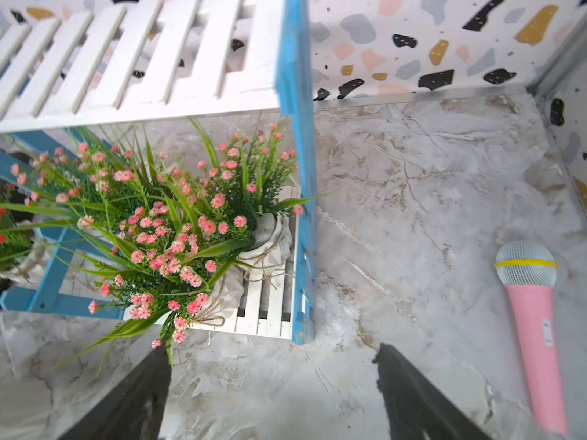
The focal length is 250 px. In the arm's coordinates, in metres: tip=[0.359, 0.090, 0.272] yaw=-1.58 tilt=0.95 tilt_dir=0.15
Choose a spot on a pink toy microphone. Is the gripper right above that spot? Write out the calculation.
Pink toy microphone: at (525, 264)
Spot straight below the gripper: (318, 353)
Error right in the image: about 0.236 m
Error up in the image: about 0.085 m
Image right, in the arm's axes = (cos(yaw), sin(yaw)) = (cos(-1.58), sin(-1.58)) = (-0.009, -1.000)
Image up, in the arm's axes = (-sin(yaw), cos(yaw)) = (1.000, -0.009)
Move = error right * image right + error up * image up = 0.236 * (-0.009, -1.000) + 0.085 * (1.000, -0.009) = (0.083, -0.237) m
Target = tip + move = (0.359, 0.090) + (0.083, -0.237) = (0.442, -0.147) m
Distance to move = sqrt(0.083^2 + (-0.237)^2) = 0.251 m
Lined up (within 0.02 m)? 0.251 >= 0.02, so no
